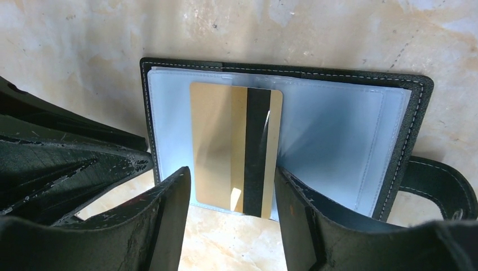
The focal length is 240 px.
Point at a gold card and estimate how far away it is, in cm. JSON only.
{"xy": [236, 112], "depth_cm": 14.2}
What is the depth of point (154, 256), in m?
0.08
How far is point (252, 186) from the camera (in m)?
0.15
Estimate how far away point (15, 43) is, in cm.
18.9
